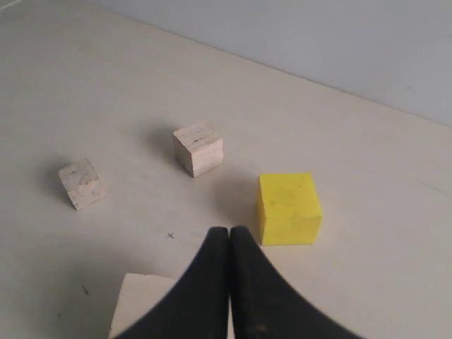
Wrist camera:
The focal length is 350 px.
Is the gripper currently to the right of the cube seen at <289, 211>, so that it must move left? No
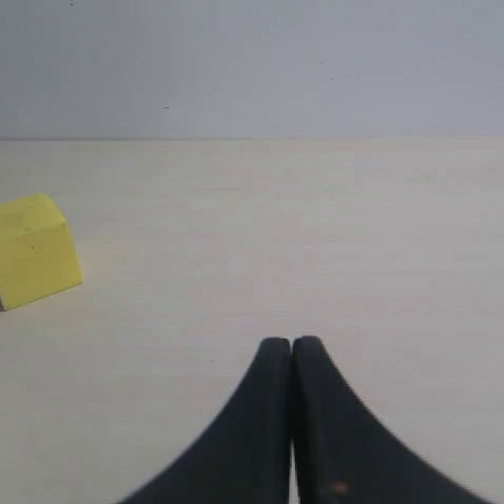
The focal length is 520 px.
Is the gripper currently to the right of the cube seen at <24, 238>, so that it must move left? Yes
